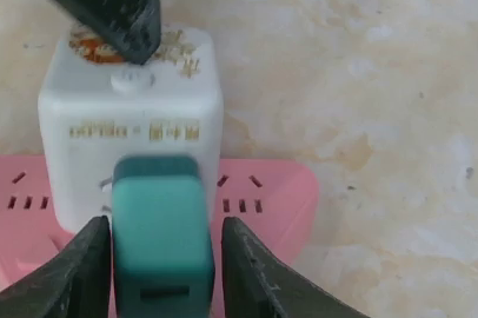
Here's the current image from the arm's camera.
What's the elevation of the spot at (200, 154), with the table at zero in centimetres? 8.9 cm
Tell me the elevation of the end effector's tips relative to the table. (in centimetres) 9.1 cm
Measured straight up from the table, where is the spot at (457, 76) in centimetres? 0.0 cm
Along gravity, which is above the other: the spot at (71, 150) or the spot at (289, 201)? the spot at (71, 150)
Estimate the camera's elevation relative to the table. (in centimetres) 24.1 cm
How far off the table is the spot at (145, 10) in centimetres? 10.0 cm
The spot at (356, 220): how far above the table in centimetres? 0.0 cm
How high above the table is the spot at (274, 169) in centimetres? 3.4 cm
